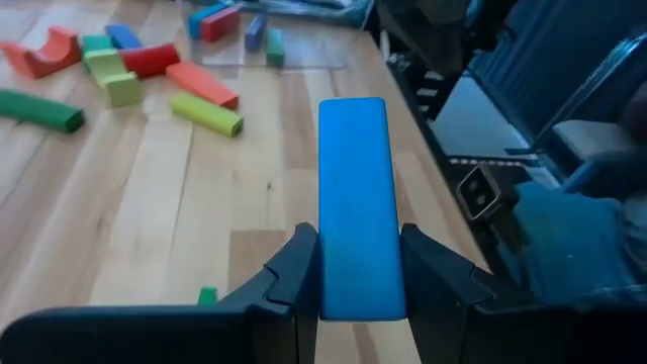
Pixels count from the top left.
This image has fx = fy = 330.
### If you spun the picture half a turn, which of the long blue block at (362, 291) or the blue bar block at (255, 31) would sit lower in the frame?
the blue bar block

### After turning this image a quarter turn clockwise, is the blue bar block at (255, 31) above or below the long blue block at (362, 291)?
above

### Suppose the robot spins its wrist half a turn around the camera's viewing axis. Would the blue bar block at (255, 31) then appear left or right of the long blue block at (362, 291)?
right

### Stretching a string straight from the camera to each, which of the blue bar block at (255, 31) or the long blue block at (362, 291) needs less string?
the long blue block

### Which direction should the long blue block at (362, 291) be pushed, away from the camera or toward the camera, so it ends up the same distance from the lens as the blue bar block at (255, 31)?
away from the camera

